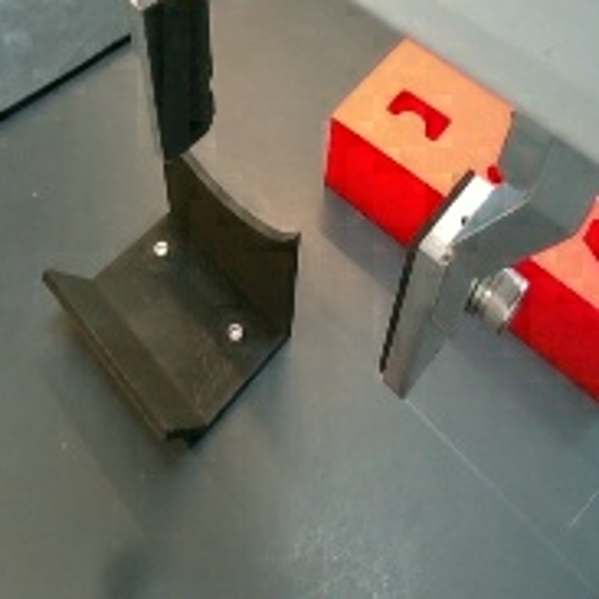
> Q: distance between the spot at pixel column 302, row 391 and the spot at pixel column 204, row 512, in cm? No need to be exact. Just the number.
8
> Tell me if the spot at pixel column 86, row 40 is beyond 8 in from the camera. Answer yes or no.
yes
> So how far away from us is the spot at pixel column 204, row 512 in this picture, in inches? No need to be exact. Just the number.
11
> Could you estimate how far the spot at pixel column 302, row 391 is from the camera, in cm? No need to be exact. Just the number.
33
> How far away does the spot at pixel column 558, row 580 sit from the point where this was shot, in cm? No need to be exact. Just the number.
29
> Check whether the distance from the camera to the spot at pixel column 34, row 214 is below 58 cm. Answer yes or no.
yes
